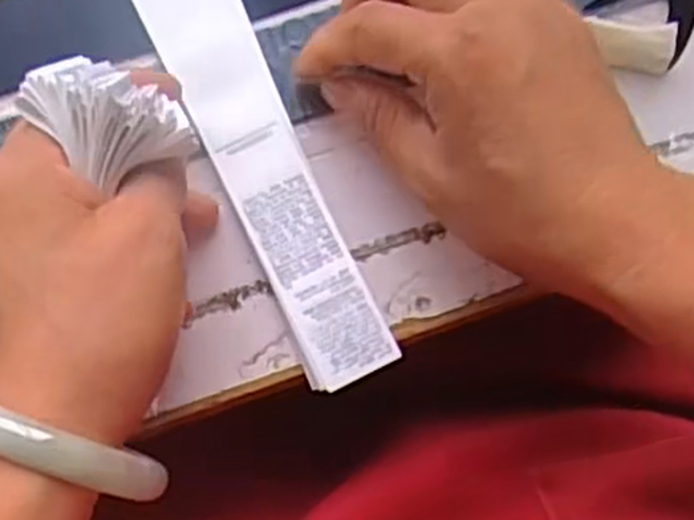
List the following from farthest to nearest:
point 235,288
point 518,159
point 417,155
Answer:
point 235,288, point 417,155, point 518,159

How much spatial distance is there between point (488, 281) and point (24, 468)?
7.30 inches

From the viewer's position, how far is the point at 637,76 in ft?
1.219

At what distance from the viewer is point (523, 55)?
0.939 feet

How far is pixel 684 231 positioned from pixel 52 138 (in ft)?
0.641

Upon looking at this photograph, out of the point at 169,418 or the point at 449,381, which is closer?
the point at 169,418

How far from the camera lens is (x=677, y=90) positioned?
0.369 m

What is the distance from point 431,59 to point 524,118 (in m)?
0.034

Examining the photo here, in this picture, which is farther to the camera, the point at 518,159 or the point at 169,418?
the point at 169,418

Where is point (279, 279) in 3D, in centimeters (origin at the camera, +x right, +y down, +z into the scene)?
(-2.6, 0.8, 34.1)

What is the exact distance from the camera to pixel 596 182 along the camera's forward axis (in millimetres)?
289

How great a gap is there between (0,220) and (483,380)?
272mm

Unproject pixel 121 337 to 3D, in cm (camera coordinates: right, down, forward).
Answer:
(-6.5, 2.3, 25.8)

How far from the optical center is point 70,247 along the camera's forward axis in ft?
0.861

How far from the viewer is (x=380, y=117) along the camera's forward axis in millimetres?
329

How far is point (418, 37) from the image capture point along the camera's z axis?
294 millimetres

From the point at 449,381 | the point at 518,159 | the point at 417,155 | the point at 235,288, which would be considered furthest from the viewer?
the point at 449,381

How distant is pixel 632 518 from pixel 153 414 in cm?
19.8

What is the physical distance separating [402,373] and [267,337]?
14.2 centimetres

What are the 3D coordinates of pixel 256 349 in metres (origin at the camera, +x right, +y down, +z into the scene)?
(-0.035, 0.035, 0.344)

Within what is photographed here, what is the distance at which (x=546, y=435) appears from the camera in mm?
387

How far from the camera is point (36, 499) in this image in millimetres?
242

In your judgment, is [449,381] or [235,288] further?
[449,381]
